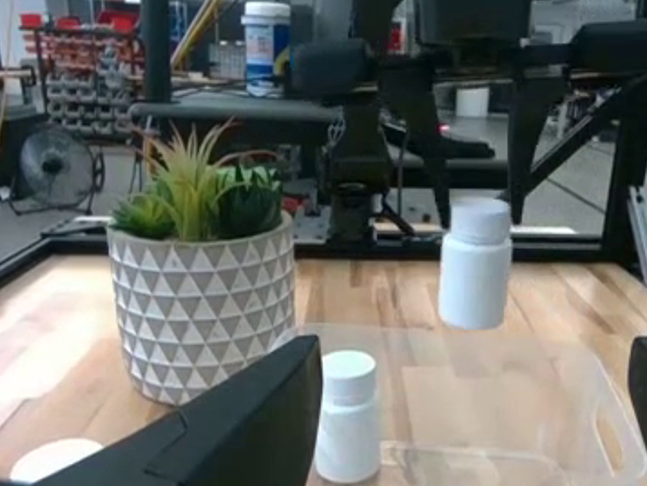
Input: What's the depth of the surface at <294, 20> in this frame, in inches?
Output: 59.0
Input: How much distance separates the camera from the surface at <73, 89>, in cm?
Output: 419.2
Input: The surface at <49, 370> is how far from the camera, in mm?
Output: 524
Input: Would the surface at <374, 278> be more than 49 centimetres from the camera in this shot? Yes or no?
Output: yes
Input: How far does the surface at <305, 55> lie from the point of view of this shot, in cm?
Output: 30.2
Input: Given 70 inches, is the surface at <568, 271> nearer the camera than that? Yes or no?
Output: yes
